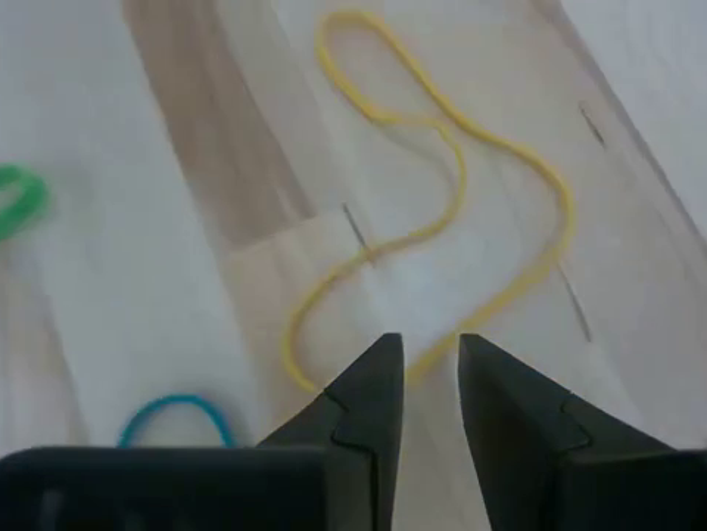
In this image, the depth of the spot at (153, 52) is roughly 15.0cm.
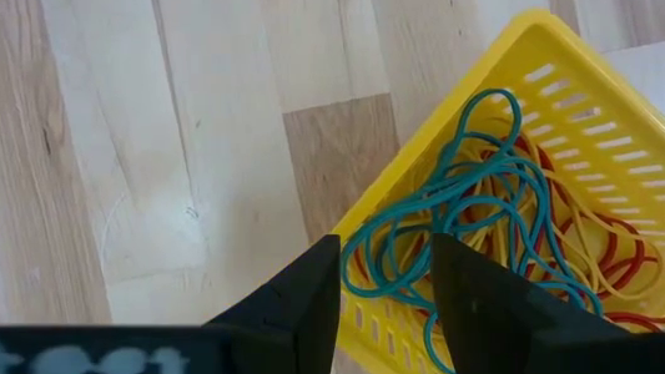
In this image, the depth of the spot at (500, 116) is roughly 15.3cm.
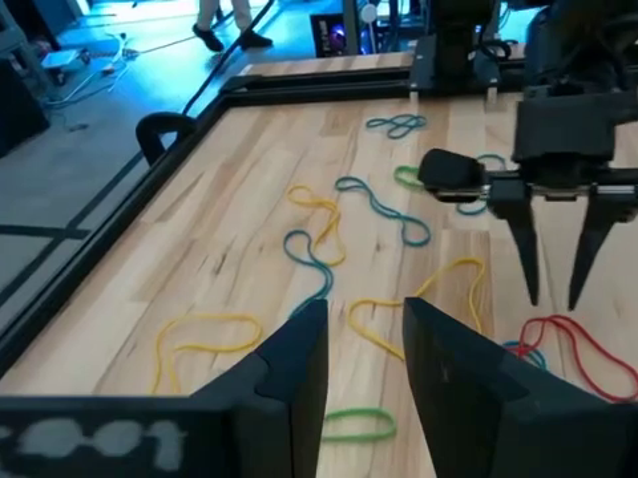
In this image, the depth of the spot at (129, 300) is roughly 41.7cm.
